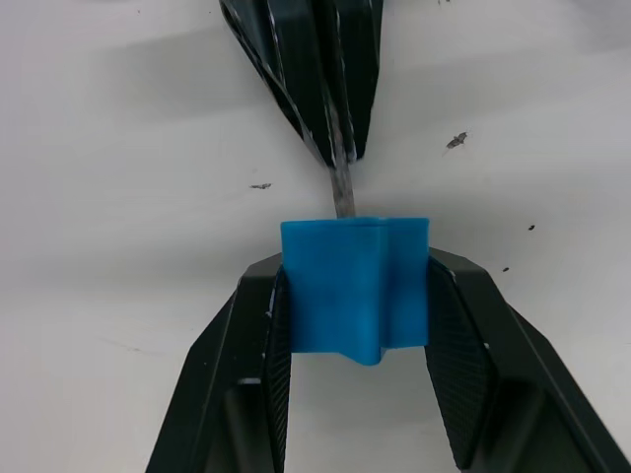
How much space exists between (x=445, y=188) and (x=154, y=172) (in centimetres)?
8.4

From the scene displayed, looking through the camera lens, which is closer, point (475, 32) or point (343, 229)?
point (343, 229)

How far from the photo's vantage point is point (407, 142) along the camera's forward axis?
0.367ft

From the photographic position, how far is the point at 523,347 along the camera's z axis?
0.062 metres

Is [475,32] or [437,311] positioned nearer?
[437,311]

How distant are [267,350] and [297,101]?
0.054 meters

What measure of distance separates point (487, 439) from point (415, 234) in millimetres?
40

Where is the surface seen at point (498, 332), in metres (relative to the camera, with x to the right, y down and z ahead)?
(0.030, 0.016, 0.063)

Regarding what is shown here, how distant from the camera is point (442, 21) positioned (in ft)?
0.382

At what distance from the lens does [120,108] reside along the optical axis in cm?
11.2

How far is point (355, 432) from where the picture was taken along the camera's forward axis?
0.071 metres

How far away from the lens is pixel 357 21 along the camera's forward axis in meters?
0.083

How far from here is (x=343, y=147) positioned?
0.095m

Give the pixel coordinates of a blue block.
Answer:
[356, 286]

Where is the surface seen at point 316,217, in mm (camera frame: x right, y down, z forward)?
(0, -5, 109)

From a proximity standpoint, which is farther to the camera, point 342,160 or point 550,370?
point 342,160

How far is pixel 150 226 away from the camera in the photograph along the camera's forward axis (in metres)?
0.109
